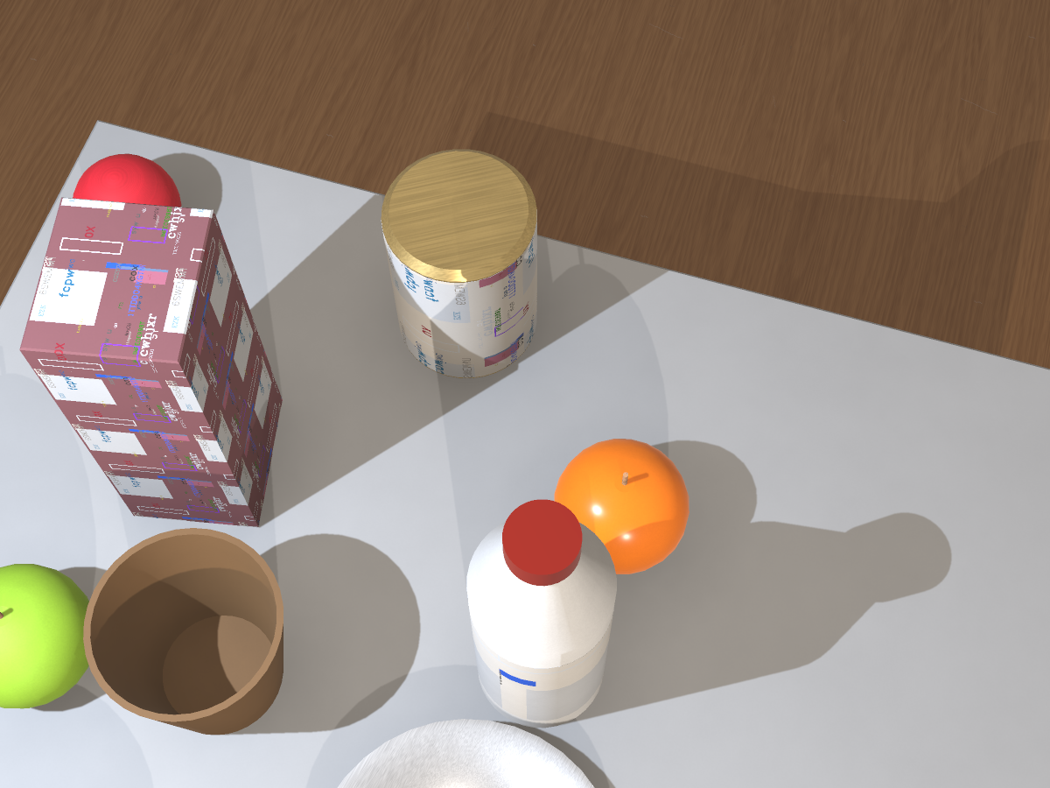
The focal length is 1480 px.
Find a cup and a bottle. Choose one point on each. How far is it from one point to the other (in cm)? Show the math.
Cup: at (188, 631), depth ≈ 72.2 cm
Bottle: at (541, 614), depth ≈ 57.6 cm
Offset in the image plane ≈ 17.3 cm
Depth offset = 72.2 − 57.6 = 14.6 cm
Total distance = √(offset in the image plane² + depth offset²) = √(17.3² + 14.6²) = 22.6 cm
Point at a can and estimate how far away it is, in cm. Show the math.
Pixel: (463, 261)
Edges: (388, 263), (536, 263)
Size in the image = 536 − 388 = 148 px
Physical size ≈ 7.1 cm
Depth = focal length × physical size ÷ size in the image = 1480 × 7.1 ÷ 148 = 71.0 cm
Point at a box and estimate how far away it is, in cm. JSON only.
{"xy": [157, 359], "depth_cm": 58.2}
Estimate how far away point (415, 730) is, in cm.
69.1
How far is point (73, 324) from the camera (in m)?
0.589
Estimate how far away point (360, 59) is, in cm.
167.8
